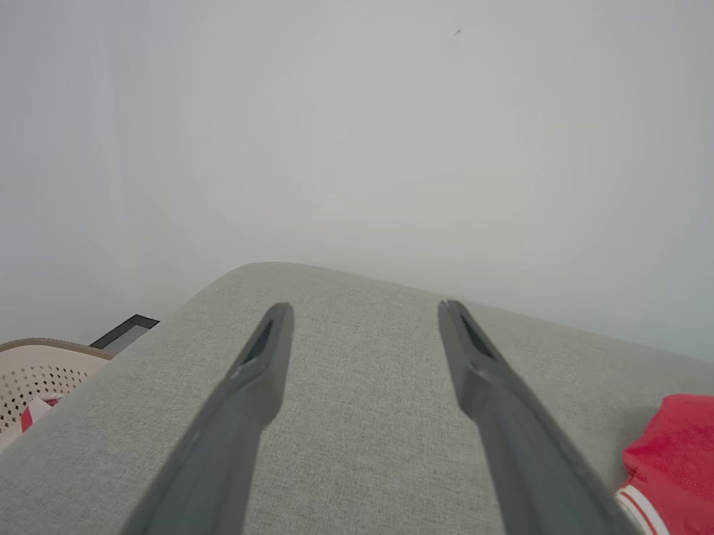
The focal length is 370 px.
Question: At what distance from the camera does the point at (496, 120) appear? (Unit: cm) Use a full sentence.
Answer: The camera sees the point at (496, 120) at a depth of 52.9 cm.

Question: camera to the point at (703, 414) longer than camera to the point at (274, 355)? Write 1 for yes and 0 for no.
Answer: 1

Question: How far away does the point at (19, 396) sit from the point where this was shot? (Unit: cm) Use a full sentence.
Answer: The camera's distance to the point at (19, 396) comes out to 60.5 cm.

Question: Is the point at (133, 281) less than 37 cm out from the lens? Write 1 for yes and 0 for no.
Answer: 0

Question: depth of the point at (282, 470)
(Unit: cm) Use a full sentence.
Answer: The photo places the point at (282, 470) at a depth of 24.7 cm.

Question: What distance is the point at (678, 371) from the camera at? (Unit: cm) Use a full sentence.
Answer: In camera coordinates, the point at (678, 371) has a depth of 37.2 cm.

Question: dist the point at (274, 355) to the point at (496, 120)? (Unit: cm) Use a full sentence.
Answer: From the point at (274, 355) to the point at (496, 120) it is 55.1 cm.

